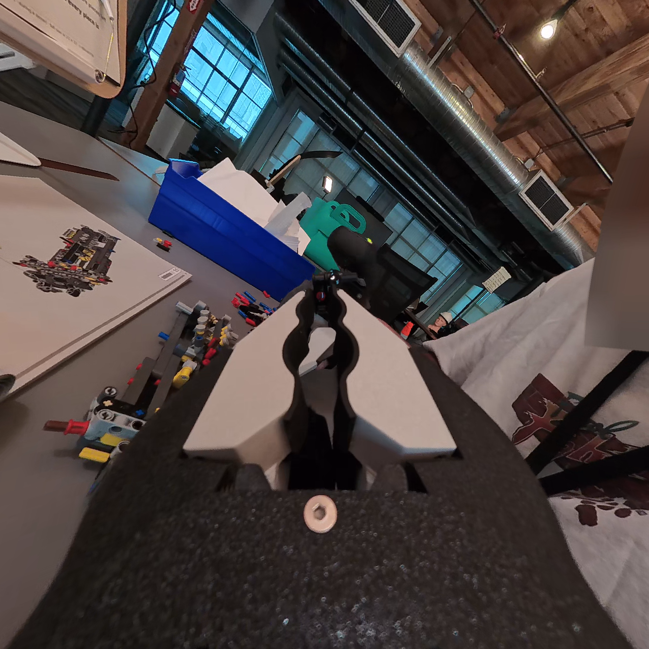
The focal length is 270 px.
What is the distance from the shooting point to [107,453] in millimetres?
142

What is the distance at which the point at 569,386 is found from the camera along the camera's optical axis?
29.1 cm

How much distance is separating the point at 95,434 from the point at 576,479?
0.36m

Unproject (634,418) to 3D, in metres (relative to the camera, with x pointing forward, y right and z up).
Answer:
(0.234, 0.266, -0.081)

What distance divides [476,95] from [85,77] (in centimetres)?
457.7

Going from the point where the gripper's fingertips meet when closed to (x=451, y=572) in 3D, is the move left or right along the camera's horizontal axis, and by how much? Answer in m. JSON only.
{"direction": "right", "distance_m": 0.020}

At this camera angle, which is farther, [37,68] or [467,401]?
[37,68]

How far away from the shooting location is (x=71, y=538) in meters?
0.12

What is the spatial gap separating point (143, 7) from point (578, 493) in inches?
39.07

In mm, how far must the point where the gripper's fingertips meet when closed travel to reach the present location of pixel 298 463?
138

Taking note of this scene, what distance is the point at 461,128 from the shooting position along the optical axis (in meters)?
3.06

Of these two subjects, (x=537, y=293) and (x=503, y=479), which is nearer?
(x=503, y=479)

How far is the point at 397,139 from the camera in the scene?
15.614 ft

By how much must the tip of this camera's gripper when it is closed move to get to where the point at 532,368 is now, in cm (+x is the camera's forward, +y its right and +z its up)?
(18.2, 25.6, -6.9)

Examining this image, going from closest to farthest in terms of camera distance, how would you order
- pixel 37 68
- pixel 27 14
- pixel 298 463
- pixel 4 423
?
1. pixel 4 423
2. pixel 298 463
3. pixel 27 14
4. pixel 37 68

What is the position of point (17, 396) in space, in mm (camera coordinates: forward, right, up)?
(147, -166, -39)

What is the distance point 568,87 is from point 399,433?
13.382 ft

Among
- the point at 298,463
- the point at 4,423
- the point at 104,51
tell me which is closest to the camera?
the point at 4,423

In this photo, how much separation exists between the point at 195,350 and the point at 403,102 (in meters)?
5.64

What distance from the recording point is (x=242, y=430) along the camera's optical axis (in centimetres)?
6.8

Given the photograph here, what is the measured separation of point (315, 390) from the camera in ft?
1.19

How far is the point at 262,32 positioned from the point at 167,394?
6169 millimetres

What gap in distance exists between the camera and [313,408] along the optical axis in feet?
1.07

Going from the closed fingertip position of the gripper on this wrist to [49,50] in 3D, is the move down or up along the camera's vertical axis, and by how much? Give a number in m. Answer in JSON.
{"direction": "up", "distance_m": 0.245}

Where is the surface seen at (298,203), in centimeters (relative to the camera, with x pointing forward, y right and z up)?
(44.1, -4.1, 19.6)

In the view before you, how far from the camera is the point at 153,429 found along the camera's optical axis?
0.07 m

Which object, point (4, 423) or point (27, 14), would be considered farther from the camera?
point (27, 14)
